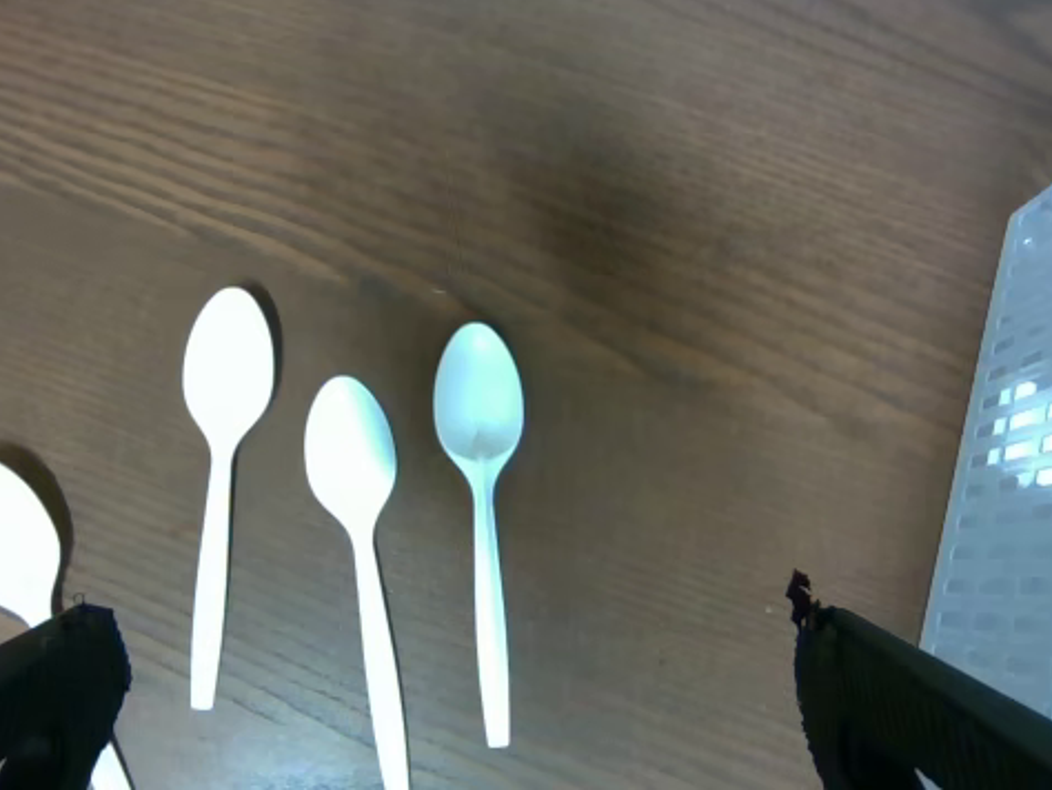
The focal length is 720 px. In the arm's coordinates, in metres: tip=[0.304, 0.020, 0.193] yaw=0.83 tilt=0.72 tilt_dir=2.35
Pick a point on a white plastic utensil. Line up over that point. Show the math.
White plastic utensil: at (231, 342)
Where the gripper would land: (424, 606)
Gap right in the picture: about -0.084 m
Gap up in the picture: about 0.106 m
Picture right, in the arm's axes = (cos(yaw), sin(yaw)) = (cos(0.83), sin(0.83)) = (0.675, 0.738)
Picture up, in the arm's axes = (-sin(yaw), cos(yaw)) = (-0.738, 0.675)
Move = gap right * picture right + gap up * picture up = -0.084 * (0.675, 0.738) + 0.106 * (-0.738, 0.675) = (-0.135, 0.010) m
New position = tip + move = (0.304, 0.020) + (-0.135, 0.010) = (0.169, 0.030) m
Distance to move = sqrt((-0.135)^2 + 0.010^2) = 0.135 m
Lined up to begin with (within 0.02 m)? 0.135 >= 0.02, so no
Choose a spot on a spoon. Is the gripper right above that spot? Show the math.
Spoon: at (478, 402)
Where the gripper would land: (424, 606)
Gap right in the picture: about 0.021 m
Gap up in the picture: about 0.083 m
Picture right, in the arm's axes = (cos(yaw), sin(yaw)) = (cos(0.83), sin(0.83)) = (0.675, 0.738)
Picture up, in the arm's axes = (-sin(yaw), cos(yaw)) = (-0.738, 0.675)
Move = gap right * picture right + gap up * picture up = 0.021 * (0.675, 0.738) + 0.083 * (-0.738, 0.675) = (-0.047, 0.072) m
New position = tip + move = (0.304, 0.020) + (-0.047, 0.072) = (0.257, 0.092) m
Distance to move = sqrt((-0.047)^2 + 0.072^2) = 0.086 m
Lined up (within 0.02 m)? 0.086 >= 0.02, so no
